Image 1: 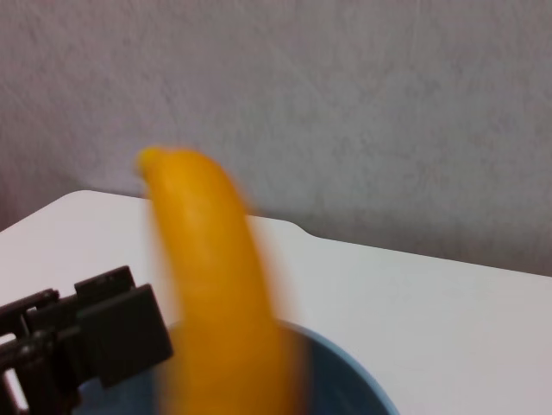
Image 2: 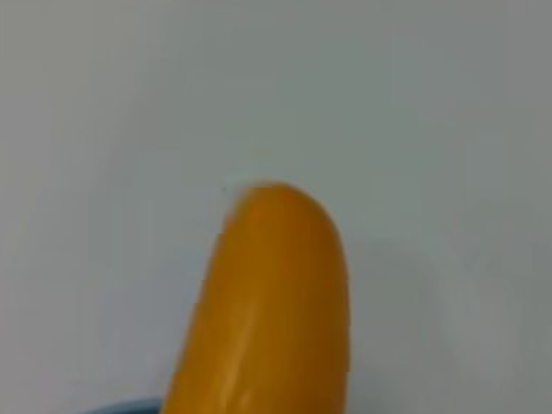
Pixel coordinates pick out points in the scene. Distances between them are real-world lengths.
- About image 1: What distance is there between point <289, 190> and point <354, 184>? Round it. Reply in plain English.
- The distance from point <289, 190> to point <354, 184> is 3 inches.
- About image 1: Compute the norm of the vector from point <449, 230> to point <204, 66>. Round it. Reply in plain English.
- In the real scene, point <449, 230> and point <204, 66> are separated by 13 inches, point to point.
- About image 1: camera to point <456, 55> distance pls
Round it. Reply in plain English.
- The estimated depth of point <456, 55> from the camera is 18 inches.
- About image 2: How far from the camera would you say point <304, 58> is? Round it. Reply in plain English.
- The range from the camera to point <304, 58> is 17 inches.
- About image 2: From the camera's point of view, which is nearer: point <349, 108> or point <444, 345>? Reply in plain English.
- Weighing point <349, 108> against point <444, 345> for camera distance, the nearer is point <444, 345>.
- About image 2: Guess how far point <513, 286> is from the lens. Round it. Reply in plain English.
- Point <513, 286> has a depth from the camera of 13 inches.
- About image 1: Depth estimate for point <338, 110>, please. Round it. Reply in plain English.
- Measured from the camera, point <338, 110> is 21 inches away.
